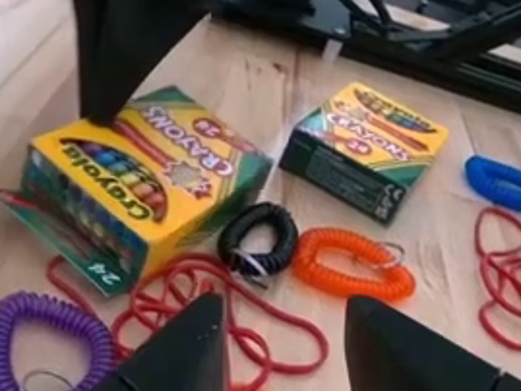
will need to grip the crayon box at (134, 186), how wide is it
No need to be exact. Use a full sentence.
To grasp the crayon box at (134, 186), the gripper must open about 8 cm.
what is distance of the crayon box at (134, 186) to the camera
No need to be exact. Use a full sentence.
The camera is separated from the crayon box at (134, 186) by 27 cm.
